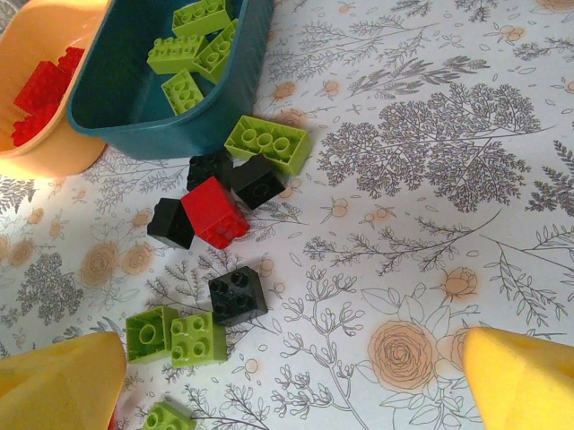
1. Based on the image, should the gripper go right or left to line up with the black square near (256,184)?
Left.
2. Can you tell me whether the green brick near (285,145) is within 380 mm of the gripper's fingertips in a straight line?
Yes.
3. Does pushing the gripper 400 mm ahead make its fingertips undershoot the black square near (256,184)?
No.
